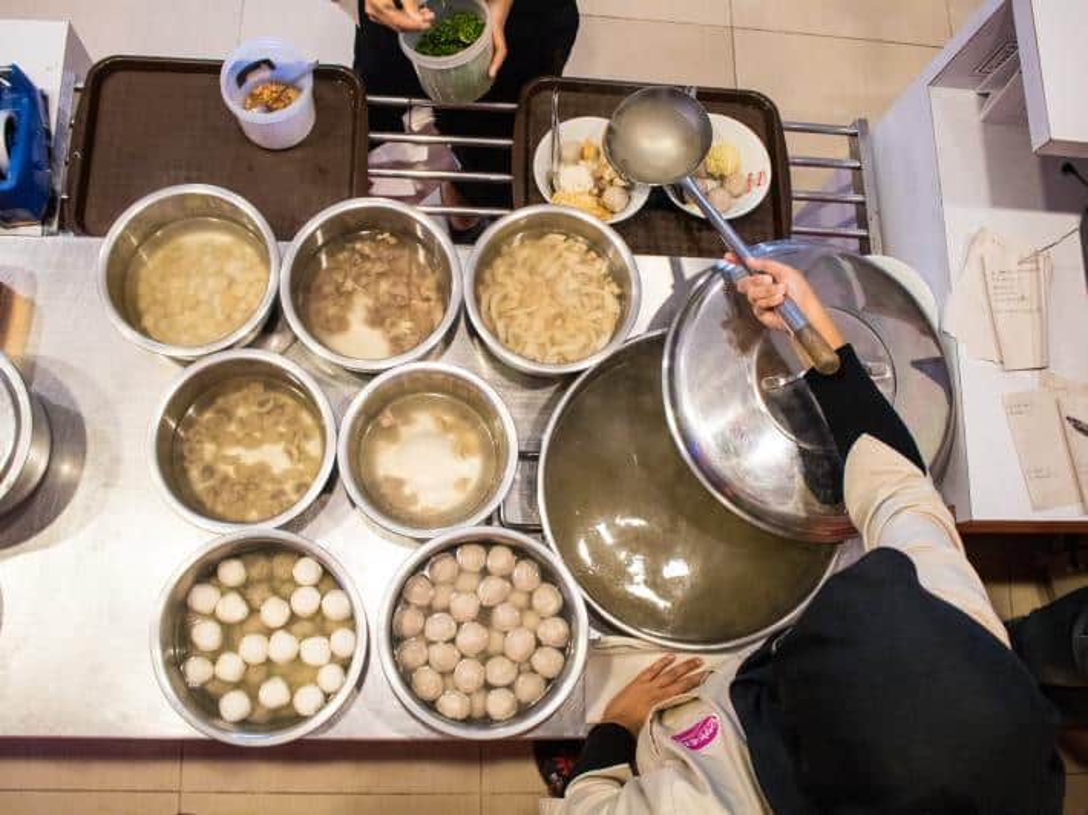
Input: How far back from the lens is the metal ladle seen at [671, 158]?
Output: Approximately 133.1cm.
Input: How far back from the lens is the bowl of meatballs seen at [259, 639]?
Output: Approximately 116.2cm.
Input: How far back from the lens is point [334, 654]?
Output: Approximately 115.4cm.
Input: How far back from the lens is the large stainless steel pot seen at [658, 520]?
Output: Approximately 123.5cm.
Input: How far back from the lens is the pot lid seen at [776, 405]?
Output: Approximately 111.4cm.
Input: How far back from the lens is point [763, 455]?
Output: Approximately 110.7cm.
Input: Distance, the large stainless steel pot seen at [658, 520] to the pot lid seen at [776, 405]?
Output: Somewhere around 21.8cm.
